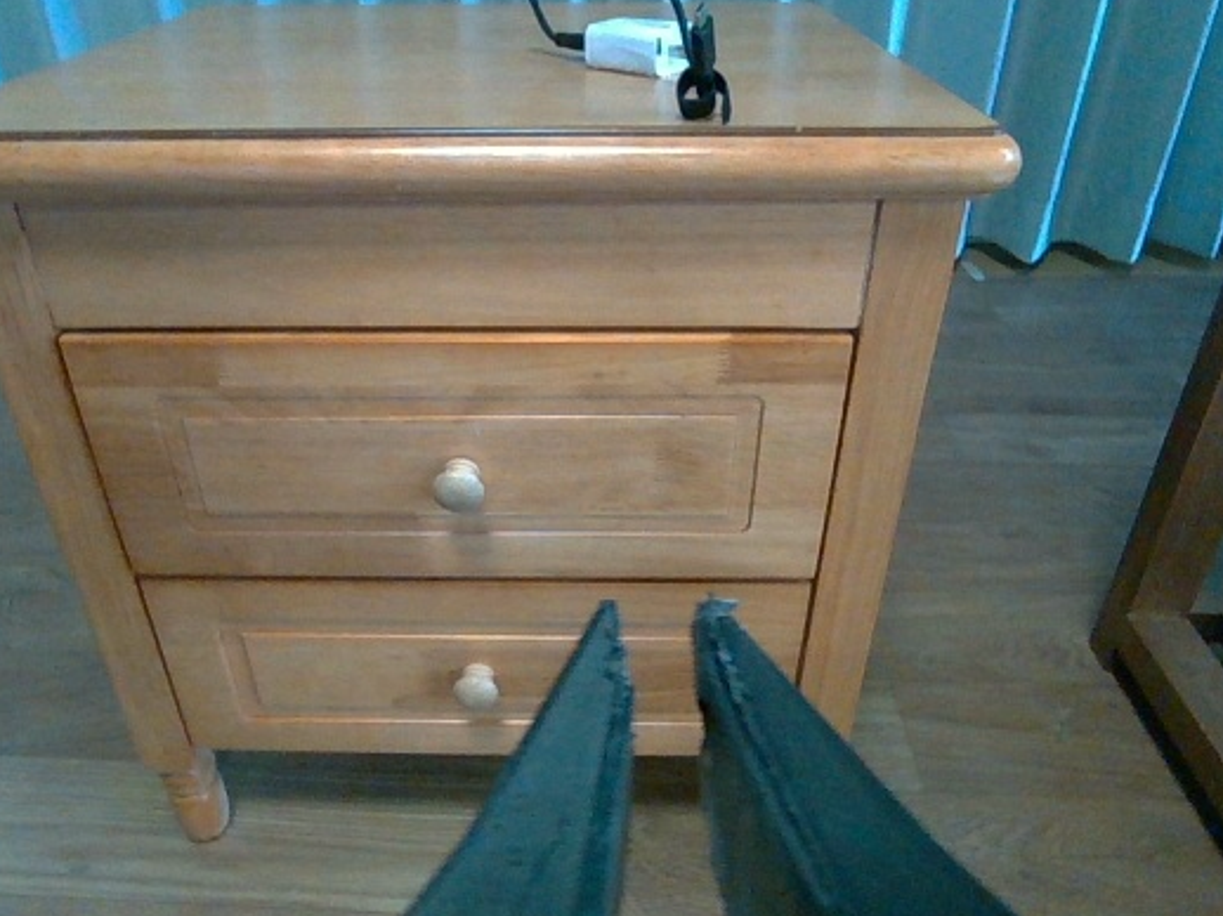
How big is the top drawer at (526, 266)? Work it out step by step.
Real size ~ 36.8 cm
Opposite edges: (36, 266), (865, 266)
Apparent size = 865 - 36 = 829 px
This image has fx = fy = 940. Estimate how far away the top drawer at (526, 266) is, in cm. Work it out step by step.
Distance = focal length * real size / apparent size = 940 * 36.8 / 829 = 41.7 cm
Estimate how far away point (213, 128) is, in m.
0.386
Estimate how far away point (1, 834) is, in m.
0.665
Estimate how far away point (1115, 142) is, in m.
1.474
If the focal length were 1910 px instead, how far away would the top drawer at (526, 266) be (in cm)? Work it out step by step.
Distance = focal length * real size / apparent size = 1910 * 36.8 / 829 = 84.8 cm
